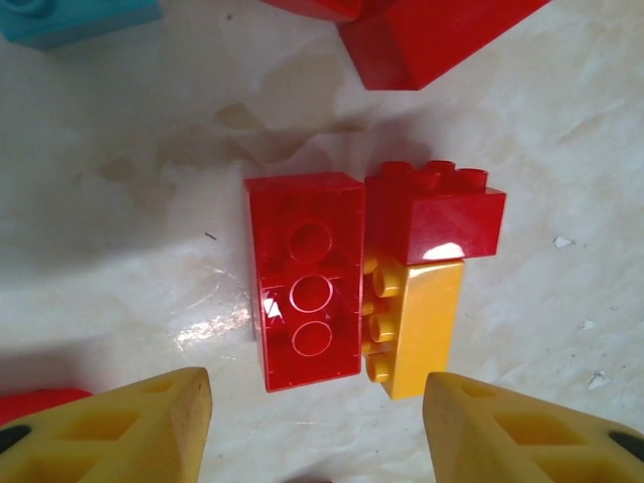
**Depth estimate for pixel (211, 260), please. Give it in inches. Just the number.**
5.0

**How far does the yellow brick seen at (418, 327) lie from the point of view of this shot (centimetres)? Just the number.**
12.0

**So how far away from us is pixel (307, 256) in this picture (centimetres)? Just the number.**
11.3

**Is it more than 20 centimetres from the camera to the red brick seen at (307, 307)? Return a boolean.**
false

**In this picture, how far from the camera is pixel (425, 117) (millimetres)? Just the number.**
131

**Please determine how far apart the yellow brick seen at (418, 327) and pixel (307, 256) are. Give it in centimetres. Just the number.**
4.1

